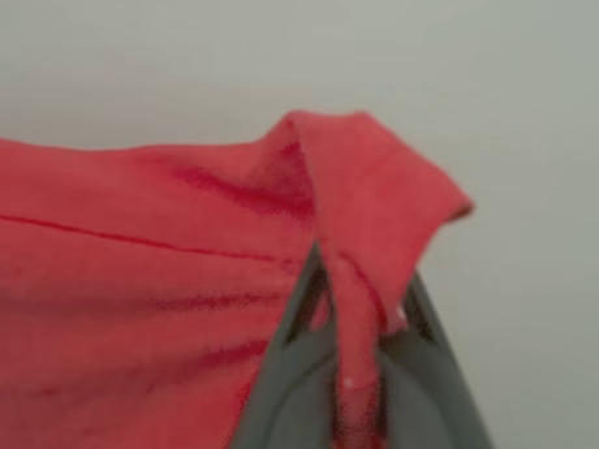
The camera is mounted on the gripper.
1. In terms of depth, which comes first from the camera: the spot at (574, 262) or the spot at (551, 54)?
The spot at (551, 54).
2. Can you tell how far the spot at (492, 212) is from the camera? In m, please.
0.280 meters.
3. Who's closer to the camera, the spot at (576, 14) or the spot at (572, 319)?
The spot at (576, 14).
